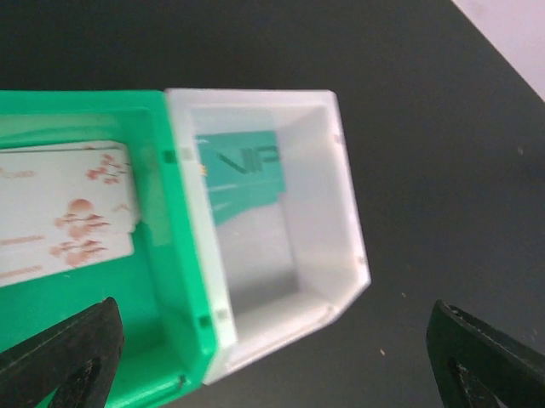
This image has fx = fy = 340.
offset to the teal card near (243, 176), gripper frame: 3 centimeters to the left, 2 centimeters down, 18 centimeters forward
